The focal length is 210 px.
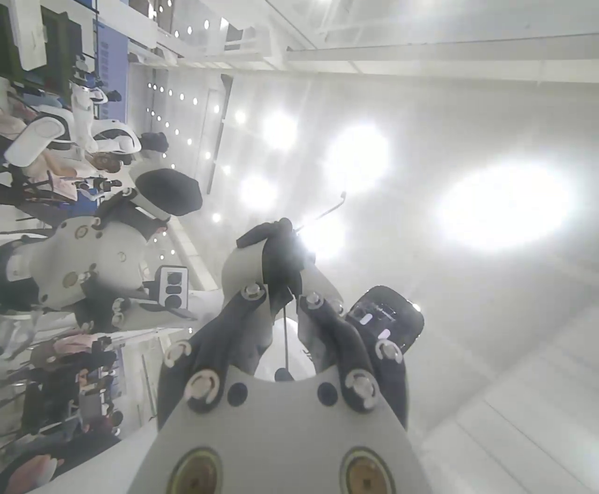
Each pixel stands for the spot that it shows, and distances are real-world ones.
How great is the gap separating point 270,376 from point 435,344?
3773 millimetres

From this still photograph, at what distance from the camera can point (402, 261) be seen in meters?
3.236

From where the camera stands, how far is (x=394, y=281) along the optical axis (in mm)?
3316

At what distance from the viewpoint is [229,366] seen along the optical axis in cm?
6.7

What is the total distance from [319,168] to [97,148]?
10.447ft

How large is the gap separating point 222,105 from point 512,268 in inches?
262.80

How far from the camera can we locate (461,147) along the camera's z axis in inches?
109.11

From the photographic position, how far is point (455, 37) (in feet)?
8.850

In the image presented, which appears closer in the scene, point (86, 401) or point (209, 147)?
point (86, 401)

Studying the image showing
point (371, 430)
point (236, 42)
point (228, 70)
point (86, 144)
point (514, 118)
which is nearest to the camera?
point (371, 430)

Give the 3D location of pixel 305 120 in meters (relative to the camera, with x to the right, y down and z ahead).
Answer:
(0.351, -2.456, 4.118)

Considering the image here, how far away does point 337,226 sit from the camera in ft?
12.377

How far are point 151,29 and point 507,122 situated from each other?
7.337 meters

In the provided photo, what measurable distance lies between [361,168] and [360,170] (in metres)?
0.037

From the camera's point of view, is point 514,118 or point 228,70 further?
point 228,70

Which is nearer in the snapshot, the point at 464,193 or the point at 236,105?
the point at 464,193

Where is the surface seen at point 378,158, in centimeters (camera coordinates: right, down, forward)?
(145.7, -139.5, 334.6)

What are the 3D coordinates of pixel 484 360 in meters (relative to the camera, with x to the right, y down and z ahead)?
(2.661, 1.568, 2.832)

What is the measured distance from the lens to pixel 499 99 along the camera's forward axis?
2.568m

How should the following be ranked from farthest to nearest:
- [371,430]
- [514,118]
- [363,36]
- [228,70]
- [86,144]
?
[228,70] > [363,36] > [514,118] > [86,144] > [371,430]

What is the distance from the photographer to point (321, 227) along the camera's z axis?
3.939m

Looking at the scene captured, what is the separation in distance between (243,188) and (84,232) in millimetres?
5262

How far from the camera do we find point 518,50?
90.69 inches
